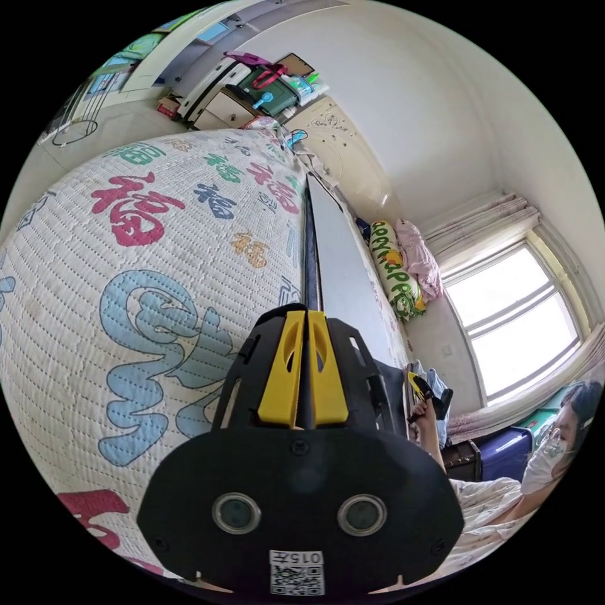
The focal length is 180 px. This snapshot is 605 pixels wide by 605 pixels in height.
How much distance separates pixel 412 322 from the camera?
1.567 meters

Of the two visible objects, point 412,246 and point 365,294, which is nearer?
point 365,294

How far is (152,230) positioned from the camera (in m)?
0.135

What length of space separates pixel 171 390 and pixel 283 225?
36.7 cm

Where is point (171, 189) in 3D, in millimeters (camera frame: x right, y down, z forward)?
(-179, -160, 165)

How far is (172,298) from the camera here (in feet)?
0.460

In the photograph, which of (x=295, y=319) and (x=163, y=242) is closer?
(x=295, y=319)

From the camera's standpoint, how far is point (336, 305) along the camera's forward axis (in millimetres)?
388

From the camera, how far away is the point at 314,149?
1.248m

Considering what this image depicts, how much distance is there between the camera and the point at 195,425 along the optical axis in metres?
0.110

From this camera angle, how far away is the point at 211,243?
0.648 feet

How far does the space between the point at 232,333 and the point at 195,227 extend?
5.56 inches

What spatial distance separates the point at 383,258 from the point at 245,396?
160.1 cm

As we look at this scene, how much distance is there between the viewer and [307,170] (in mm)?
1034

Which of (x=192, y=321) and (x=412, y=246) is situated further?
(x=412, y=246)

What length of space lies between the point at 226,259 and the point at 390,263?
4.733 ft

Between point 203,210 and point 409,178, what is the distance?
7.411ft

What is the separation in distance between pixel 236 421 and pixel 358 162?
207.1 cm

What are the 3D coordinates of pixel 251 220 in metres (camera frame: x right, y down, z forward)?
(-0.091, -0.155, 0.282)

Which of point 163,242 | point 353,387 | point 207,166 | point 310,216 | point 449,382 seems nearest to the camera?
point 353,387

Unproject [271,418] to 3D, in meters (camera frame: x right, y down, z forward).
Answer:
(-0.012, 0.042, 0.059)

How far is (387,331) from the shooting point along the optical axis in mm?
785

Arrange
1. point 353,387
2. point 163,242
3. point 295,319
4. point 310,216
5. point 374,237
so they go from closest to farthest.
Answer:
point 353,387 → point 295,319 → point 163,242 → point 310,216 → point 374,237
